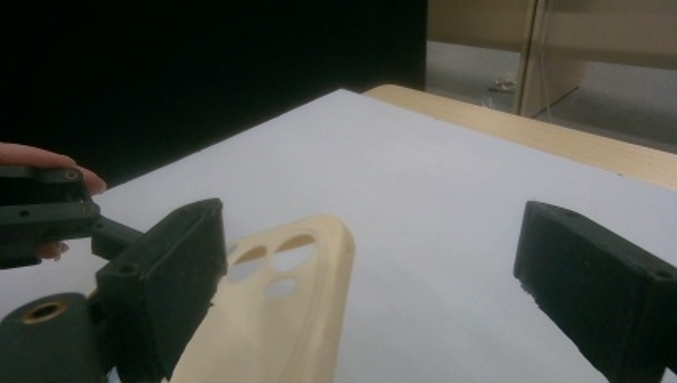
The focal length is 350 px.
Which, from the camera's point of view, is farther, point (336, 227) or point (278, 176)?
point (278, 176)

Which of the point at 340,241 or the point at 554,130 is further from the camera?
the point at 554,130

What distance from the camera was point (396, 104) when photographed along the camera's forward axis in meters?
0.532

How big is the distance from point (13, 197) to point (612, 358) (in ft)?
0.740

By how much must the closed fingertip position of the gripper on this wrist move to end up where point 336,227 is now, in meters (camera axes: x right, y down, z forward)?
(-0.010, 0.006, 0.006)

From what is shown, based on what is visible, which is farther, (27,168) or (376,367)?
(376,367)

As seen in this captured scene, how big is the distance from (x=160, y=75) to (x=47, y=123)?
0.788 ft

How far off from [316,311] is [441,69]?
2606 millimetres

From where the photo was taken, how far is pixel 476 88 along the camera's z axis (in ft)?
6.870

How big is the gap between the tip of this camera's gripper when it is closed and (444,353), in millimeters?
136

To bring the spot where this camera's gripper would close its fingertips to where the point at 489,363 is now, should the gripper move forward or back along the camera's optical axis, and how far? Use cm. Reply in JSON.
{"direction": "forward", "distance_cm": 8.0}

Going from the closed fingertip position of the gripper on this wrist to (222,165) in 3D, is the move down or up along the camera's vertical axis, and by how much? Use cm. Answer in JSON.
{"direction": "up", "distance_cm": 4.0}

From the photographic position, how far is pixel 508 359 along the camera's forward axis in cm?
19.3

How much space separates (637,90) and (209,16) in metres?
2.108

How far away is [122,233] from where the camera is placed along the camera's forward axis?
17.4cm

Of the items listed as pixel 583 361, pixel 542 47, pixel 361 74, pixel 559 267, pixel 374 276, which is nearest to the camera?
pixel 559 267

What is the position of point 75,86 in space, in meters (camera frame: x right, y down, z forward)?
(-0.523, -0.209, 0.686)

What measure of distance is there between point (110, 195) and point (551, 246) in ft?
1.509

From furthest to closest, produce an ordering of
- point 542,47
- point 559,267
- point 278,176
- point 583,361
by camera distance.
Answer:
point 542,47, point 278,176, point 583,361, point 559,267

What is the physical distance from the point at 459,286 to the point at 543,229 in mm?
165

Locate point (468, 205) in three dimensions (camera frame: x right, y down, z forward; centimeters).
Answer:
(11.4, 1.2, 30.3)

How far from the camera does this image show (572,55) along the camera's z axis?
4.603ft

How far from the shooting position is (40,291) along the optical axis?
29.6cm

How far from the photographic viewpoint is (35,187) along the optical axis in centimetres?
16.4

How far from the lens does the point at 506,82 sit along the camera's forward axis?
207.0 cm

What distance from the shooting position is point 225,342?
0.105 meters

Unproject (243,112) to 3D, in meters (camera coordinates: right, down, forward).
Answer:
(-0.267, -0.223, 0.974)
